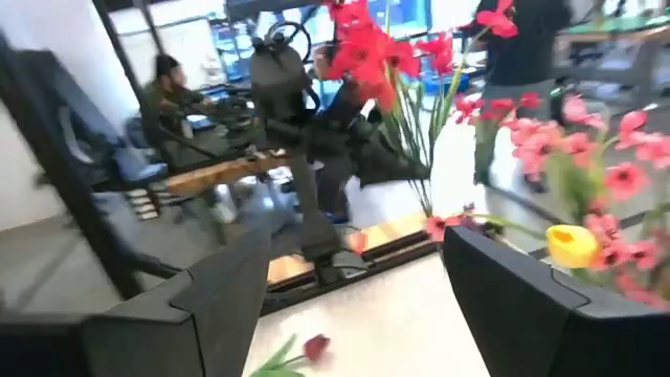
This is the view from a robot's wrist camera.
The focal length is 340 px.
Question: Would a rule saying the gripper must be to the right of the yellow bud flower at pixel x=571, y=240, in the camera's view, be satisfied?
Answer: No.

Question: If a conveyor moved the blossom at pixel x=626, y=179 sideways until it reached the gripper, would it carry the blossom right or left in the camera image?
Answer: Left.

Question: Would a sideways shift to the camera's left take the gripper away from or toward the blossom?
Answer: Away from.

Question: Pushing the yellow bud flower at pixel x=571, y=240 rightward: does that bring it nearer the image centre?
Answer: No.

